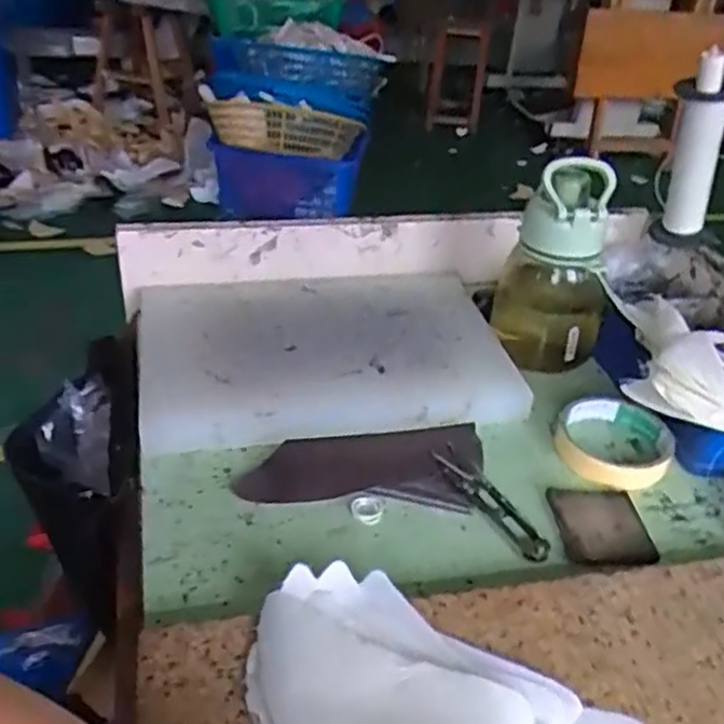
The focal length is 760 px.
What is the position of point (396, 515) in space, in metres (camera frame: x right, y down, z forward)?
(0.023, 0.103, 0.509)

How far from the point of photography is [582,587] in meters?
0.44

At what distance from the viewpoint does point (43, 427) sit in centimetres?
63.4

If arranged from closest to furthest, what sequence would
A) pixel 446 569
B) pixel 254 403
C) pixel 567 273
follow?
pixel 446 569
pixel 254 403
pixel 567 273

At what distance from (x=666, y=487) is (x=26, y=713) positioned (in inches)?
17.84

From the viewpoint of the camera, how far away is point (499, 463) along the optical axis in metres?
0.57

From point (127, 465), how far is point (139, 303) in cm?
21.9

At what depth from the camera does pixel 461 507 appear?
20.49 inches

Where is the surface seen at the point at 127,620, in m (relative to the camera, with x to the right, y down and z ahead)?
(-0.144, 0.159, 0.464)

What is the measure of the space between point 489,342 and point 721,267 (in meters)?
0.26

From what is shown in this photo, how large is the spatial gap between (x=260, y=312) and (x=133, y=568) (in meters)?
0.27

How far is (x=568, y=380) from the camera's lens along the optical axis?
663 mm

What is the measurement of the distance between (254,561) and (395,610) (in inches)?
4.09

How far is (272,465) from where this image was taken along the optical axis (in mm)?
531

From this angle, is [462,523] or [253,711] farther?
[462,523]

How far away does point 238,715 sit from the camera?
1.192ft

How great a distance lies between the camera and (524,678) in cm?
38.4

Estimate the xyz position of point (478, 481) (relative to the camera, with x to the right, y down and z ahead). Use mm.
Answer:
(83, 85, 538)

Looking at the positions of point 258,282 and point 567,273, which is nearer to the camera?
point 567,273

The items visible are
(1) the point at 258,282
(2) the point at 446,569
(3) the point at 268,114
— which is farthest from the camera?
(3) the point at 268,114

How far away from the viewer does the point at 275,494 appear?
515mm

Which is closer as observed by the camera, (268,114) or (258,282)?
(258,282)

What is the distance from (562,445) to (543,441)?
19 millimetres
